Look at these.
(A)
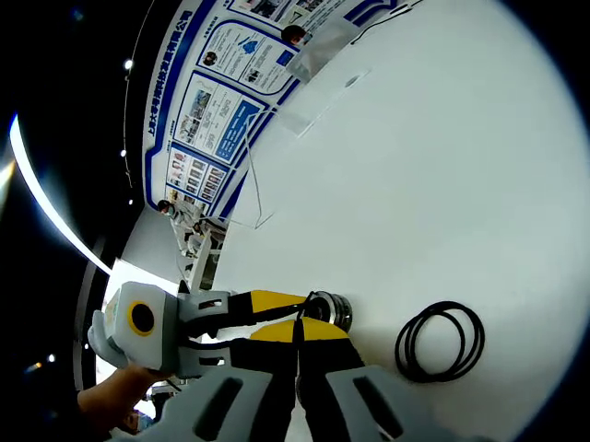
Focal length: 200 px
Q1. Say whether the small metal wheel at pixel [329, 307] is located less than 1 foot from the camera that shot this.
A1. yes

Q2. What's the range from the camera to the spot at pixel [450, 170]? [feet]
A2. Around 0.3 feet.

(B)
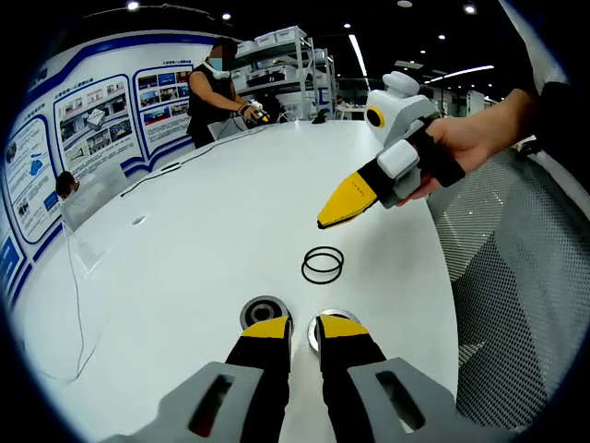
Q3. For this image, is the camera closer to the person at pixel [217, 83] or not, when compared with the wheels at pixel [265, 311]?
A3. no

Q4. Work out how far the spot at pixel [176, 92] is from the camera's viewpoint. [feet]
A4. Somewhere near 5.4 feet.

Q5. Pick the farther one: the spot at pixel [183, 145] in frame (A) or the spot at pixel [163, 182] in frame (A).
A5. That's the spot at pixel [163, 182] in frame (A).

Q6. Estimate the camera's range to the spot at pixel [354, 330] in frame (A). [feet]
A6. Approximately 0.4 feet.

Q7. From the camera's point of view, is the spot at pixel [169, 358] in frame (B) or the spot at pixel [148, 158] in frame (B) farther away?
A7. The farther one is the spot at pixel [148, 158] in frame (B).

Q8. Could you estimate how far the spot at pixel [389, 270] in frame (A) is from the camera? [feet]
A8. Roughly 0.4 feet.

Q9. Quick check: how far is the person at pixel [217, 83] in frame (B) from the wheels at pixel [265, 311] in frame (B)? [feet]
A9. About 5.1 feet apart.

